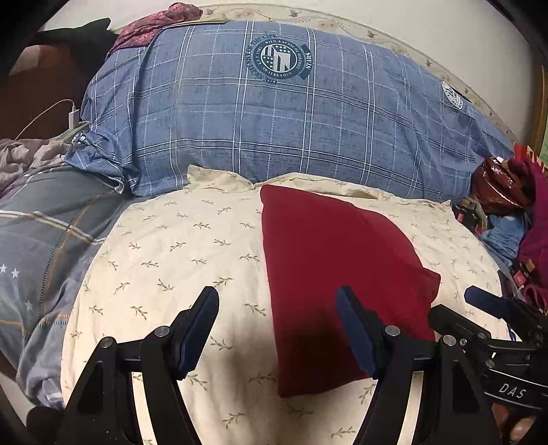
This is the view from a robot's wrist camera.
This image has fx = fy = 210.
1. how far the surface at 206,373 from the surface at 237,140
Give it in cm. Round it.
about 42 cm
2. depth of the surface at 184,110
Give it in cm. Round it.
about 38 cm
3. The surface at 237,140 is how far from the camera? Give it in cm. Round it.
about 41 cm
